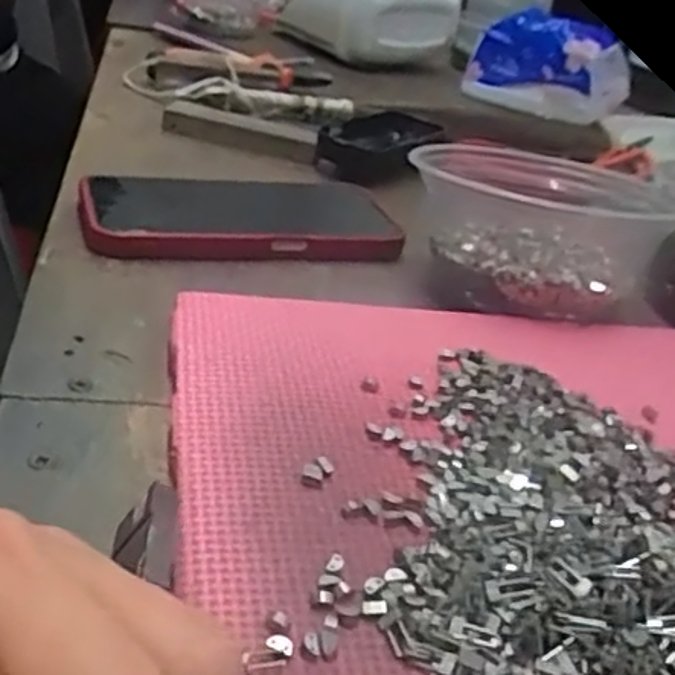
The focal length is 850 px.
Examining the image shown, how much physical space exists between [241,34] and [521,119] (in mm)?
339

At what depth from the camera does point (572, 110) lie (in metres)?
0.78

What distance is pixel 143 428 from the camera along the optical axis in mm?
300

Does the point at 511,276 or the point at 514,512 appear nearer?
the point at 514,512

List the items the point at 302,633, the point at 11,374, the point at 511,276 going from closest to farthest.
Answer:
the point at 302,633, the point at 11,374, the point at 511,276

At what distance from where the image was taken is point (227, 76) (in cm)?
64.7

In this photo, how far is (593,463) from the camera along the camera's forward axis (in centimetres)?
28.3

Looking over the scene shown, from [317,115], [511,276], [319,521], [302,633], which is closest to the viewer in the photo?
[302,633]

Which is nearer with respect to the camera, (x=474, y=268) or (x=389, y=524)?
(x=389, y=524)

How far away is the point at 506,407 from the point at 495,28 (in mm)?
613

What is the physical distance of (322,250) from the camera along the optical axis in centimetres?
43.9

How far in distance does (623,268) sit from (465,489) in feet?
0.70

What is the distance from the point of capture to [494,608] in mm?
230

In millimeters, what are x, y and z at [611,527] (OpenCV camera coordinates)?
(82, 57, 258)

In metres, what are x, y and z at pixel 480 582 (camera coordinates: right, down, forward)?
(0.039, 0.067, 0.236)

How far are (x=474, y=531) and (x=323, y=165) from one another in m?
0.36

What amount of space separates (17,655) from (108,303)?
0.25 metres

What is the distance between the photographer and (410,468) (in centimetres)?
28.2

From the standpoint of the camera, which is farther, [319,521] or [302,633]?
[319,521]

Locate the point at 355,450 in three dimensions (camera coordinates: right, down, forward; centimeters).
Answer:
(0.6, 3.7, 28.4)

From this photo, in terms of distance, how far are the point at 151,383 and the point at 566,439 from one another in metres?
0.15

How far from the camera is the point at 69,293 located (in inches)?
14.67

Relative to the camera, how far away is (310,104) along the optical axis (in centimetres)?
65.5
